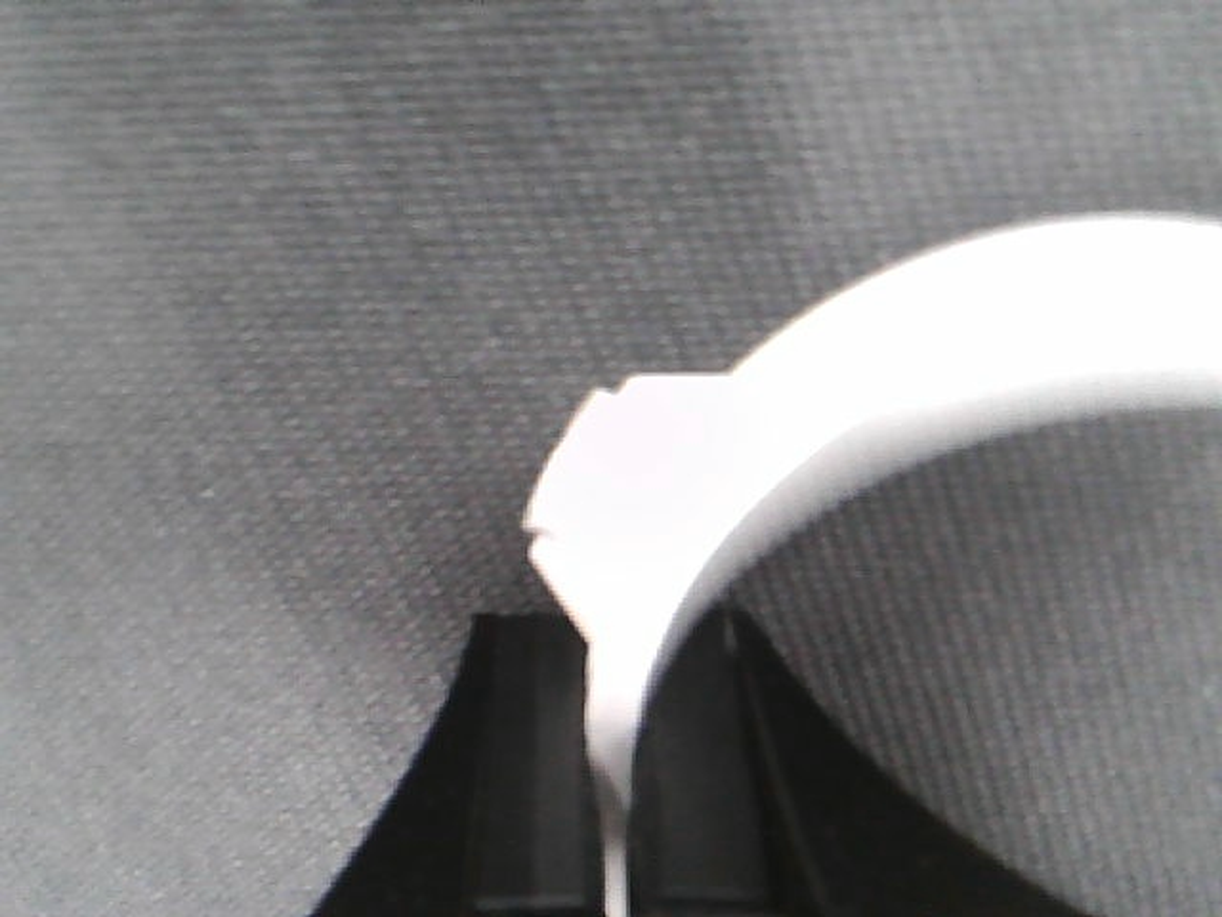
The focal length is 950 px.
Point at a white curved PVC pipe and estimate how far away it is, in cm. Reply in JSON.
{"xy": [1012, 329], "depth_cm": 9.2}
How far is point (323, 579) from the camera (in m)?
0.126
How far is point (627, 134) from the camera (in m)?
0.106
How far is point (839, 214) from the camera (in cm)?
10.8
